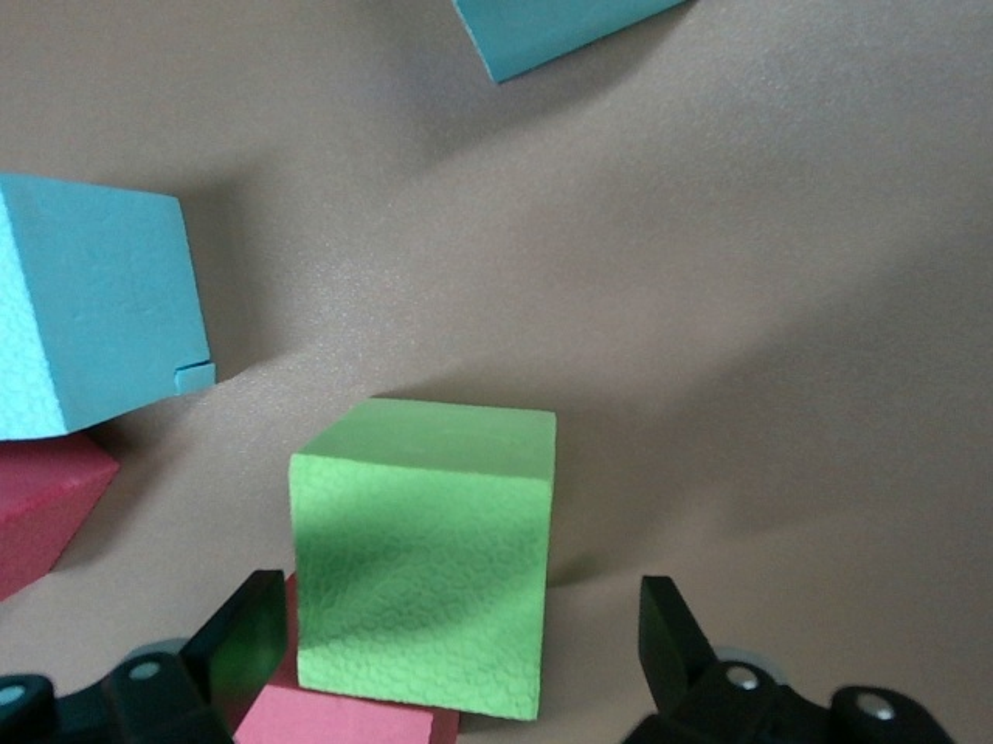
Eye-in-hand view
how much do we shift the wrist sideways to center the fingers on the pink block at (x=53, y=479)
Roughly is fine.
left by 13 cm
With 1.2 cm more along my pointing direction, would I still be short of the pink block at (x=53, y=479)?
yes
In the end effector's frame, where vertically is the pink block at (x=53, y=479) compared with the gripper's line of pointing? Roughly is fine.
up by 3 cm
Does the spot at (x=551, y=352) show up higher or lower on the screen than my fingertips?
higher
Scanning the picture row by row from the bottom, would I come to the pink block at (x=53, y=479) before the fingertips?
no
